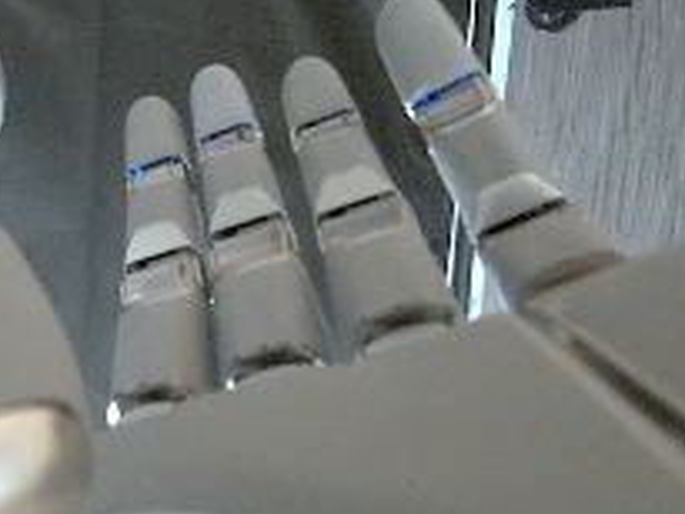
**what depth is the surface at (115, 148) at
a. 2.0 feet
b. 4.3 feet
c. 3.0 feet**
a. 2.0 feet

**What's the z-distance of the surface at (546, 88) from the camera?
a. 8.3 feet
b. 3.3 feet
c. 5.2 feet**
c. 5.2 feet

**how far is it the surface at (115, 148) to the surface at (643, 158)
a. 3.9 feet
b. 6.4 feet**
a. 3.9 feet

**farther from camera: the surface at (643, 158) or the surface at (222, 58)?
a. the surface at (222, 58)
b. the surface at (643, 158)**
b. the surface at (643, 158)

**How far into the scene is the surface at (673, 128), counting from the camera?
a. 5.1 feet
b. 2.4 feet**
a. 5.1 feet

